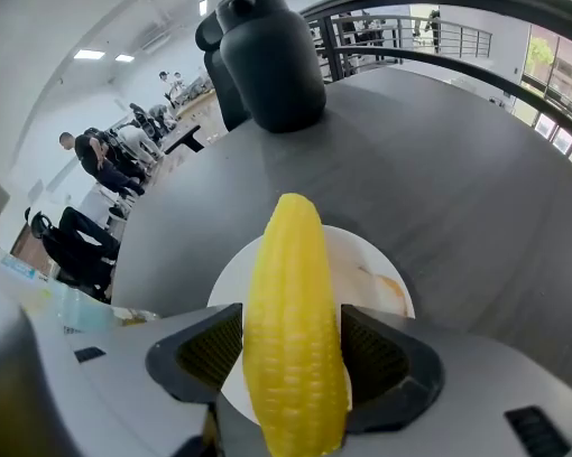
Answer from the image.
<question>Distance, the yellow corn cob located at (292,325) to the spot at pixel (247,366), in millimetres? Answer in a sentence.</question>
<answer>Taking depth into account, the yellow corn cob located at (292,325) and the spot at pixel (247,366) are 38mm apart.</answer>
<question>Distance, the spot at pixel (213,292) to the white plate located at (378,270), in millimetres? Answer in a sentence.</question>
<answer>Taking depth into account, the spot at pixel (213,292) and the white plate located at (378,270) are 142mm apart.</answer>
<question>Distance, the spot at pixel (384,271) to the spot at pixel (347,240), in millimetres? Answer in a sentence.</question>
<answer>Taking depth into account, the spot at pixel (384,271) and the spot at pixel (347,240) are 37mm apart.</answer>
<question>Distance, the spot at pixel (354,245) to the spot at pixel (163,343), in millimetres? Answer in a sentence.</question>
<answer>Taking depth into account, the spot at pixel (354,245) and the spot at pixel (163,343) are 128mm apart.</answer>
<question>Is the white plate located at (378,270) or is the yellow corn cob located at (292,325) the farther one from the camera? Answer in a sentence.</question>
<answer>Measured from the camera, the farther of the white plate located at (378,270) and the yellow corn cob located at (292,325) is the white plate.</answer>
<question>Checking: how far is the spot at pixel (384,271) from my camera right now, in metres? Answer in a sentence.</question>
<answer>Looking through the camera, the spot at pixel (384,271) is about 0.111m away.</answer>
